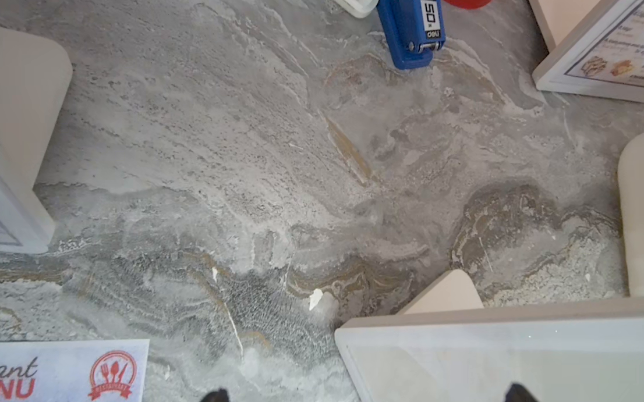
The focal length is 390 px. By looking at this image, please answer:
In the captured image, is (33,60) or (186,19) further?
(186,19)

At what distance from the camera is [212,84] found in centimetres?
24.8

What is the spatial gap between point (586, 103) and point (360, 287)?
26.9 centimetres

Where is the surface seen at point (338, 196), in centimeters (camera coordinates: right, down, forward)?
(1.2, -0.3, 26.0)

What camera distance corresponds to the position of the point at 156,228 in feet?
0.755

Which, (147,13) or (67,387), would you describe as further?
(147,13)

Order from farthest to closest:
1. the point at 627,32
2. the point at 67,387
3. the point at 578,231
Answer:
1. the point at 578,231
2. the point at 627,32
3. the point at 67,387

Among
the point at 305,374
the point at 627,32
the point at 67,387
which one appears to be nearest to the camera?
the point at 67,387

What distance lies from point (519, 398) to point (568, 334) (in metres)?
0.033

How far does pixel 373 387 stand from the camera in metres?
0.226

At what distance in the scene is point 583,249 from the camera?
0.309 meters

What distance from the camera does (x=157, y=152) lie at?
0.235 metres

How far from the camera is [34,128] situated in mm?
218

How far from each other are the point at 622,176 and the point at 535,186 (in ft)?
0.295

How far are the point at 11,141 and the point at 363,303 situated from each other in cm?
20.7

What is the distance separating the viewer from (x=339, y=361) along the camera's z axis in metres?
0.247

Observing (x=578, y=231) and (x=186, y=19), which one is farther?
(x=578, y=231)

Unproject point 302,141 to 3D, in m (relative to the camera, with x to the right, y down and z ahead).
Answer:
(-0.011, -0.037, 0.258)

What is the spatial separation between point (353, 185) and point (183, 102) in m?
0.115

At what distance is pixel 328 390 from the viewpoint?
0.242 meters

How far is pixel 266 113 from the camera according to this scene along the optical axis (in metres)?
0.254

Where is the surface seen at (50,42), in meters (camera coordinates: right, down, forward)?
(-0.143, -0.081, 0.224)

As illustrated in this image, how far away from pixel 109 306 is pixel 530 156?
1.011ft
